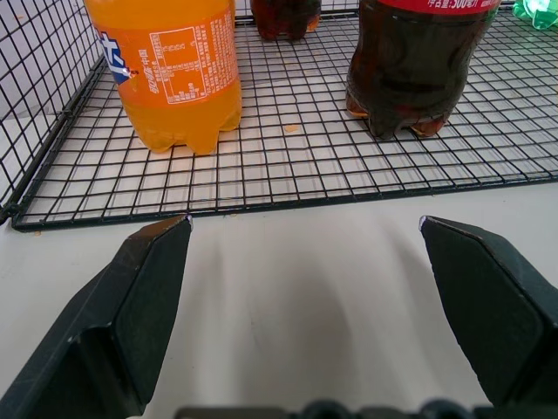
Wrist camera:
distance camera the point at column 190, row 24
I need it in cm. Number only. 14.5
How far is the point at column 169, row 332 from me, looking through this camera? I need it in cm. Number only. 8.3
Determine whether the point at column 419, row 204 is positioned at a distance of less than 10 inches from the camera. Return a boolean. true
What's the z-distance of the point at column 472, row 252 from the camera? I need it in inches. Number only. 3.1
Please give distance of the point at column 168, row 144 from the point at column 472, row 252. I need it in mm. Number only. 155
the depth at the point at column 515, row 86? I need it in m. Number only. 0.248
